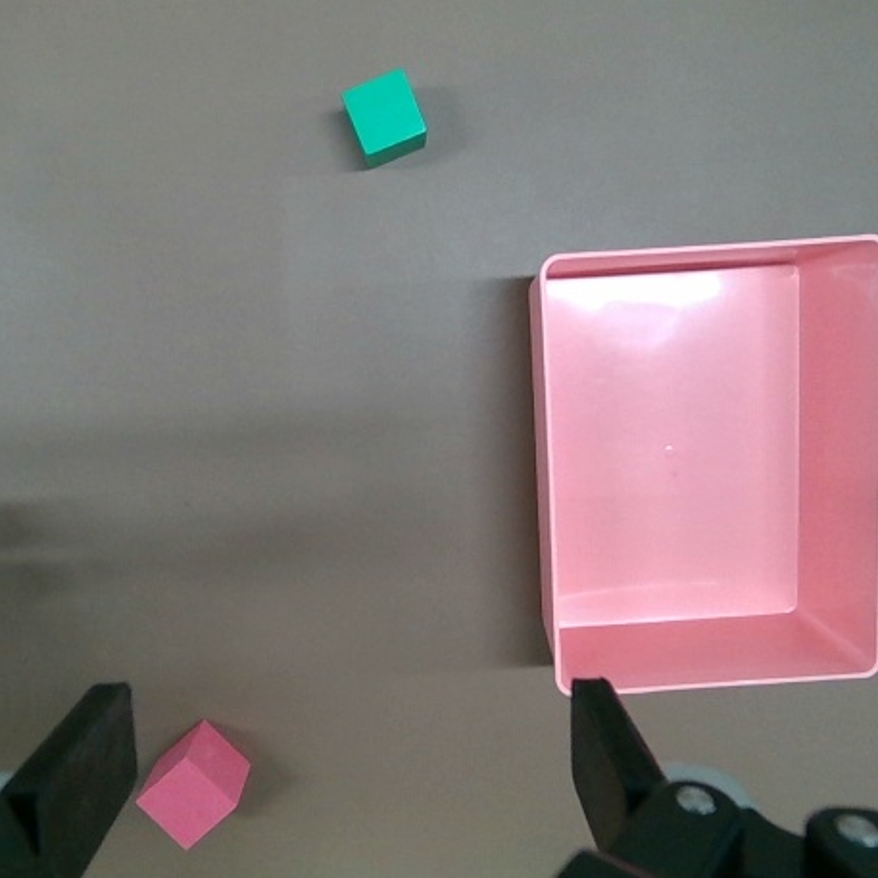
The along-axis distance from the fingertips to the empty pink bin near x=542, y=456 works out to 421 millimetres.
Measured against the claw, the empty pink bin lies right.
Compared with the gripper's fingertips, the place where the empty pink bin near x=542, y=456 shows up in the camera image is higher.
